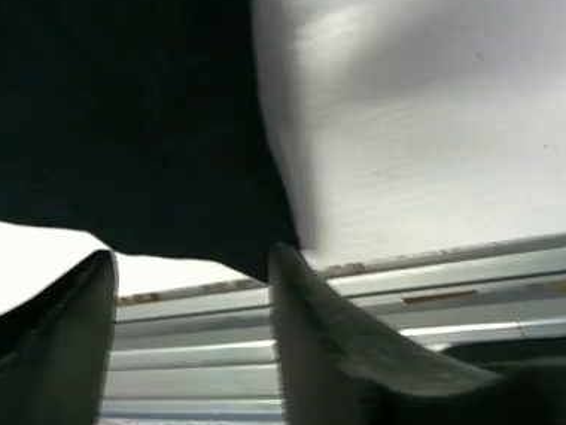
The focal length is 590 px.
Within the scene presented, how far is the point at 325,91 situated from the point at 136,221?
0.098m

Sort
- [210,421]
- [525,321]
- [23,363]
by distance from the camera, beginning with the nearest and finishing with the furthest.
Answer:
[23,363], [525,321], [210,421]

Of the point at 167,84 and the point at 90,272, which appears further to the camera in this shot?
the point at 167,84

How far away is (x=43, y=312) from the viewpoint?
97 mm

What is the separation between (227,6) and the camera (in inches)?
6.17

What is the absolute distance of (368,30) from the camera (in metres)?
0.156

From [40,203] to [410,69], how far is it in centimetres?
16.2

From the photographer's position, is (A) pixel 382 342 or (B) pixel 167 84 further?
(B) pixel 167 84

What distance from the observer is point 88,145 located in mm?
207

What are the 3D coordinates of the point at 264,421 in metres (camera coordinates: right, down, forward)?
(-0.011, 0.116, 0.333)

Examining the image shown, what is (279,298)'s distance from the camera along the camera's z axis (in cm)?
13.3

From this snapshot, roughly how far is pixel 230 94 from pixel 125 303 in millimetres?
155

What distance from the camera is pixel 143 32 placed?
0.167 metres

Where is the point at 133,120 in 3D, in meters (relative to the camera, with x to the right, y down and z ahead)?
(-0.050, -0.031, 0.193)

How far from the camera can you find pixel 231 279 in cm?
25.1

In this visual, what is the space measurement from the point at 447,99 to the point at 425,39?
0.064 feet

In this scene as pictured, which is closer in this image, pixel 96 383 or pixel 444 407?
pixel 444 407

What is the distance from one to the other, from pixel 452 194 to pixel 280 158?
2.15 inches

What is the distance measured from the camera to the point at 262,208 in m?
0.206

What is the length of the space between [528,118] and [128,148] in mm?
125

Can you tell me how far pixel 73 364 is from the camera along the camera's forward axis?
4.04 inches

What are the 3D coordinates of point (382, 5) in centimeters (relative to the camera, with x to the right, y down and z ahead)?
(2.5, -5.3, 15.1)

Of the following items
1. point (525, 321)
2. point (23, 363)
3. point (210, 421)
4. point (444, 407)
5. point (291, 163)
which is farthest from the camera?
point (210, 421)
